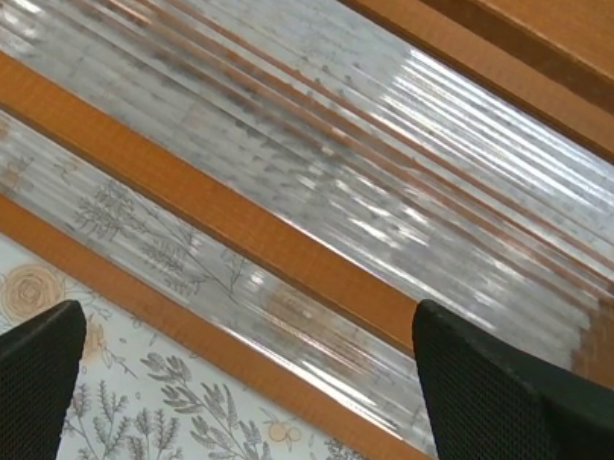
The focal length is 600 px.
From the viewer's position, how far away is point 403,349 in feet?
0.80

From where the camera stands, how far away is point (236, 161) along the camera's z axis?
40.7cm

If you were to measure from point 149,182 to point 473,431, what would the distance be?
0.17 metres

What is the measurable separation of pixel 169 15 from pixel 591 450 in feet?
1.37

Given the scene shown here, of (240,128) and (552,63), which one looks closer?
(552,63)

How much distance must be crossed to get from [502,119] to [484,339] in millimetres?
370

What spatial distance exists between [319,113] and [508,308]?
0.19 metres

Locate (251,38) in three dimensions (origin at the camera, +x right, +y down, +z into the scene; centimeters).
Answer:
(-4.1, -13.9, 43.2)

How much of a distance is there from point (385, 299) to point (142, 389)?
197mm

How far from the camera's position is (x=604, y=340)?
412mm

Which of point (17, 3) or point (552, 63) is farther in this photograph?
point (17, 3)

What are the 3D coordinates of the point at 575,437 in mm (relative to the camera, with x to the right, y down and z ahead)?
(34, 26, 77)

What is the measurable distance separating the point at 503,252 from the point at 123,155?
0.29 m

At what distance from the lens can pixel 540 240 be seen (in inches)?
17.27

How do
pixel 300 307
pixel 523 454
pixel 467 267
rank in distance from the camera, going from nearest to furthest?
pixel 523 454, pixel 300 307, pixel 467 267

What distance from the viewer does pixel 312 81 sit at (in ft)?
1.42

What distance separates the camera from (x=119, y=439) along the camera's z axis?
0.36 metres

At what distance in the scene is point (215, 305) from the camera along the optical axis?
385mm

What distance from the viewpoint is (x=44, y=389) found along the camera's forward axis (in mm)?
117

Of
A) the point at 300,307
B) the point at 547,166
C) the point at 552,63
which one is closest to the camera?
the point at 552,63

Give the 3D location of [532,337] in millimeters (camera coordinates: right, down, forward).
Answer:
(153, 73, 419)

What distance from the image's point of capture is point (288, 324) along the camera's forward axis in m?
0.39
